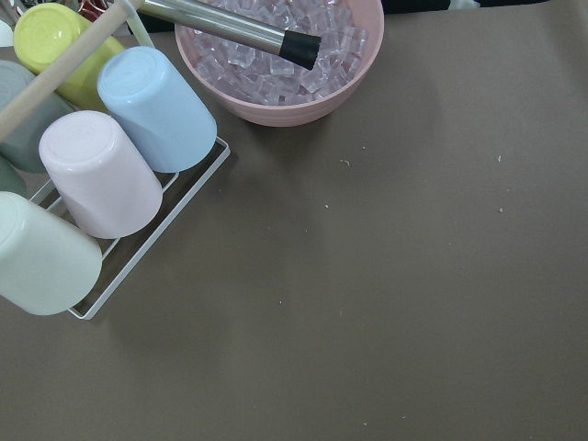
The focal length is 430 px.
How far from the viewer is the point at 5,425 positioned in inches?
15.35

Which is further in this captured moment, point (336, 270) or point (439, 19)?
point (439, 19)

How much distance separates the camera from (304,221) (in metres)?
0.445

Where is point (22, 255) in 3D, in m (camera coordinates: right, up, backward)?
(-0.181, -0.022, -0.284)

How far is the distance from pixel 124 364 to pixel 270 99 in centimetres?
29.5

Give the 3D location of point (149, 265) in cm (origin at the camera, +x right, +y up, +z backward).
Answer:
(-14.7, -4.4, -43.3)

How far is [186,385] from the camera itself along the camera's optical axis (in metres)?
0.399

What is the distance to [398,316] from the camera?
415 millimetres

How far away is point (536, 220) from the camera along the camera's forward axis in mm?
443

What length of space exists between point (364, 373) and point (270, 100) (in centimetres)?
28.2

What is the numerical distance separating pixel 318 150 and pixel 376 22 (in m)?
0.138

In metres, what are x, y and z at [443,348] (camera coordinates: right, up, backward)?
(0.141, -0.119, -0.406)

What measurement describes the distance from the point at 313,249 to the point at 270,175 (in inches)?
3.72

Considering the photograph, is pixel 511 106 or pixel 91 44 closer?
pixel 91 44

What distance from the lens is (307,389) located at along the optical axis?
397mm

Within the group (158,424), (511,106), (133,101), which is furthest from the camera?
(511,106)

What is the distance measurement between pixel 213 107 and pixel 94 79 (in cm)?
15.5

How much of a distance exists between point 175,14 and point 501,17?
38.9 centimetres

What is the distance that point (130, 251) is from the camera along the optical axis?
0.437 meters

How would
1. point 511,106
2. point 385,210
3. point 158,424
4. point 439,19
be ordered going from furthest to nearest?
point 439,19 → point 511,106 → point 385,210 → point 158,424

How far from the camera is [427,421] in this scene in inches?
15.26

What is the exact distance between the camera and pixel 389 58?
1.652 ft

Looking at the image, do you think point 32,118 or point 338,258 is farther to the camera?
point 338,258
